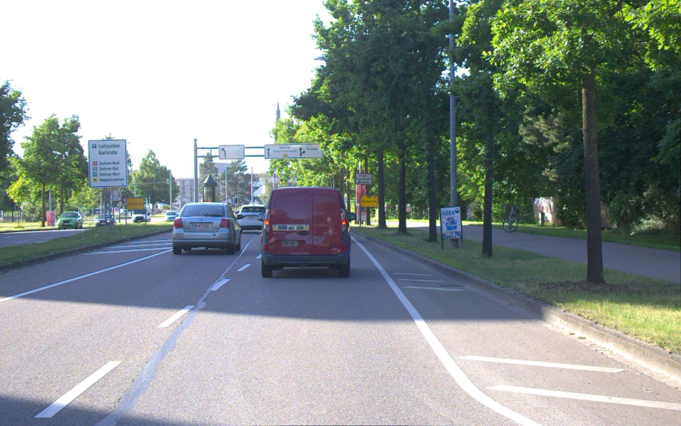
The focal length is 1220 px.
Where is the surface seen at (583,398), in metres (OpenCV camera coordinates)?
(1.92, 1.48, 9.51)

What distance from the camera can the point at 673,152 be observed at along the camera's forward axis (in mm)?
29344

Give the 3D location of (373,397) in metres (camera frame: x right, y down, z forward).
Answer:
(0.27, 1.46, 9.51)

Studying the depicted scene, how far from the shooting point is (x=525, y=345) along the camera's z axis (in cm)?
1282

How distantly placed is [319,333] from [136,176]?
1502 inches

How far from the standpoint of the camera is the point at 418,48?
3656 cm

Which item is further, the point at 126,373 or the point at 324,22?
the point at 324,22

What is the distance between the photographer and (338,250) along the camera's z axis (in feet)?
75.0

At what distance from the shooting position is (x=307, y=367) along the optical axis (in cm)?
1122

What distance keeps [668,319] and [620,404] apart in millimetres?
5439

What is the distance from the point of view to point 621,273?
2253 centimetres

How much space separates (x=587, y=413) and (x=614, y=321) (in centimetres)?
536

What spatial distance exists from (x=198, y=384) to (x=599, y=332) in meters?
4.96

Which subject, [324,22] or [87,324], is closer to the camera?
[87,324]

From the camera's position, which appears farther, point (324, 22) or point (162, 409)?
point (324, 22)

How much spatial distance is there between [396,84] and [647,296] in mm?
22078

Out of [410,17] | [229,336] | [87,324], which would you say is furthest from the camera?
[410,17]

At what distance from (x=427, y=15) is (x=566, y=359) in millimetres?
29053

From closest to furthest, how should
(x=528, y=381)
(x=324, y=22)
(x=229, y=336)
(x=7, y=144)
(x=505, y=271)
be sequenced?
(x=528, y=381)
(x=229, y=336)
(x=505, y=271)
(x=324, y=22)
(x=7, y=144)

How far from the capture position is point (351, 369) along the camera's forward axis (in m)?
11.1

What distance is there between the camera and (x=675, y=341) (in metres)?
11.7

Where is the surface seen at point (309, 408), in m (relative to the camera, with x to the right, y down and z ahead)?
(-0.21, 1.48, 9.04)

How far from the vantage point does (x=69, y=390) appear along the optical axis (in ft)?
31.8
